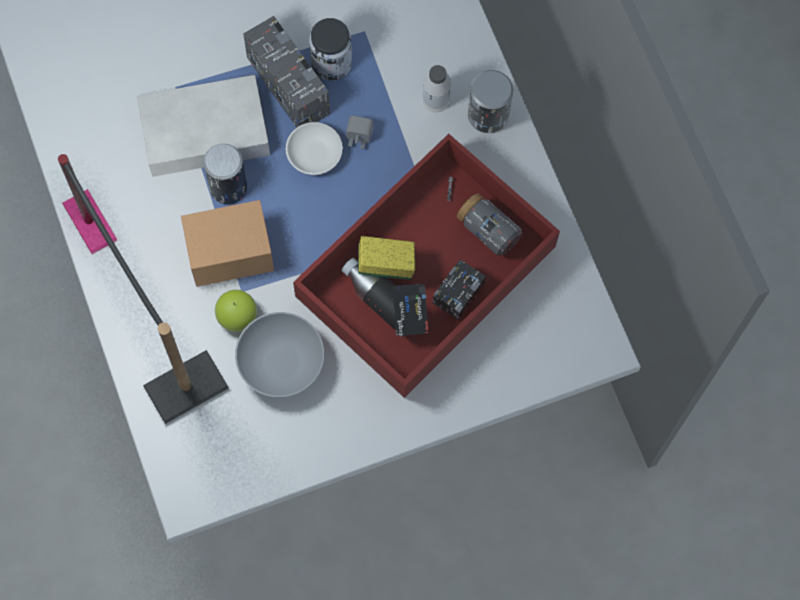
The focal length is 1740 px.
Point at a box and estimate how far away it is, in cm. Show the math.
Location: (459, 289)
Edges: (444, 310), (474, 269)
Apparent span = √((474 - 444)² + (310 - 269)²) = 51 px
Actual span ≈ 8.7 cm
Distance = focal length · actual span / apparent span = 1740 · 8.7 / 51 = 296.8 cm
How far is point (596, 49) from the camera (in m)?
3.147
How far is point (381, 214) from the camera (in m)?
3.009
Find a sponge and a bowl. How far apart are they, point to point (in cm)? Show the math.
Sponge: pixel (386, 258), depth ≈ 292.7 cm
Bowl: pixel (314, 148), depth ≈ 307.2 cm
Gap in the image plane ≈ 23.5 cm
Depth gap = 307.2 - 292.7 = 14.5 cm
Straight-line distance = √(gap in the image plane² + depth gap²) = √(23.5² + 14.5²) = 27.6 cm
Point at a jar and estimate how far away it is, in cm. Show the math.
Location: (489, 224)
Edges: (465, 203), (513, 246)
Apparent span = √((513 - 465)² + (246 - 203)²) = 64 px
Actual span ≈ 11.2 cm
Distance = focal length · actual span / apparent span = 1740 · 11.2 / 64 = 304.5 cm
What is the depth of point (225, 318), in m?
2.914
